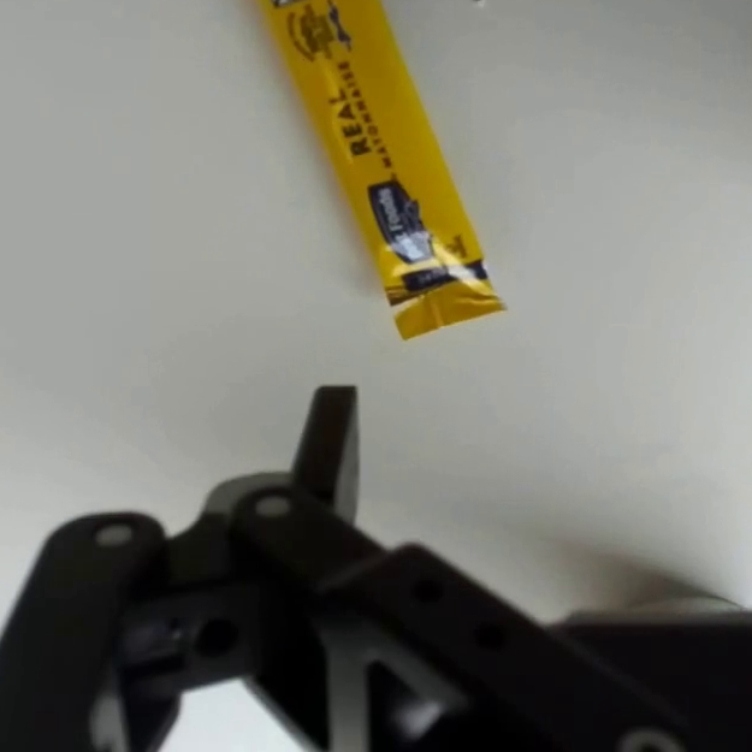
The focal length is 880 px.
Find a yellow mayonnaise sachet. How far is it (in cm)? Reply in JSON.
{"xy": [367, 120], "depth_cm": 19.9}
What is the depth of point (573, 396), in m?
0.251
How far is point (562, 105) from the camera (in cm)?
20.6
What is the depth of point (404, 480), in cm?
27.5
